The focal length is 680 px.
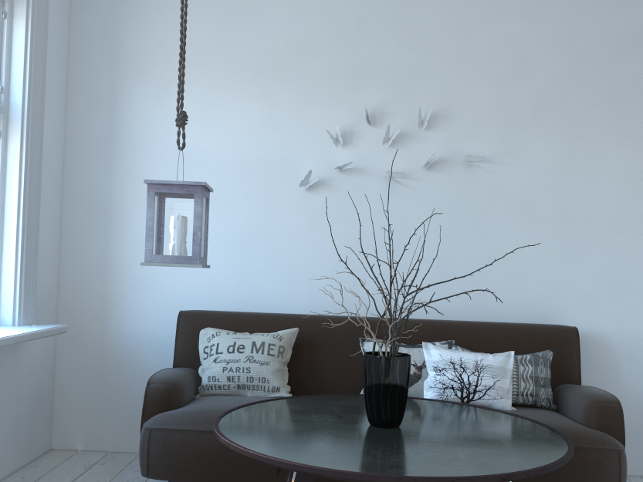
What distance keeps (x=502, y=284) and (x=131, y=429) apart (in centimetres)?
225

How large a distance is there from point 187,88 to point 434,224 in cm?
161

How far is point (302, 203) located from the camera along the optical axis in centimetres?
389

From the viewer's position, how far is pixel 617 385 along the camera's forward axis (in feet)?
12.5

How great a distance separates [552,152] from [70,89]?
9.07 feet

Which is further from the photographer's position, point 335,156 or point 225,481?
point 335,156

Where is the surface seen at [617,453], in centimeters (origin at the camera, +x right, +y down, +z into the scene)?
(126, 90, 289)

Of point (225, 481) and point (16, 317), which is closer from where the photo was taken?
point (225, 481)

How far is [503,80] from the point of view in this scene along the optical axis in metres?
3.90

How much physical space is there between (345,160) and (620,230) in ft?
5.22

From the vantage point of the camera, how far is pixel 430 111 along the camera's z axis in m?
3.84

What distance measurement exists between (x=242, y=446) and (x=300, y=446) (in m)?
0.19

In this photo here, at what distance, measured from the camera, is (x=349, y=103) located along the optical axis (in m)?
3.91

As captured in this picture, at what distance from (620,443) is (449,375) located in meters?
0.79

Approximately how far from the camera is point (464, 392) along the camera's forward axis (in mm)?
3229

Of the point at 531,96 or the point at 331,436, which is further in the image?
the point at 531,96

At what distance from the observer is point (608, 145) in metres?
3.87

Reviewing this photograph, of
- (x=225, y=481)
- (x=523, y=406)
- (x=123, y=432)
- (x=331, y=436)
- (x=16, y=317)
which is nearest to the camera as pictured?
(x=331, y=436)

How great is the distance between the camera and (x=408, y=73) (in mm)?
3916

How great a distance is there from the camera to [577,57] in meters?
3.90

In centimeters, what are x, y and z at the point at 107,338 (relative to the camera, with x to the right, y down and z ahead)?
(-122, 56, 388)

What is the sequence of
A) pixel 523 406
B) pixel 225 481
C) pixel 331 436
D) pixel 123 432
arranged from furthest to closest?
pixel 123 432
pixel 523 406
pixel 225 481
pixel 331 436

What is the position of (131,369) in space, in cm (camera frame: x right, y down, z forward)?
(-108, 73, 387)
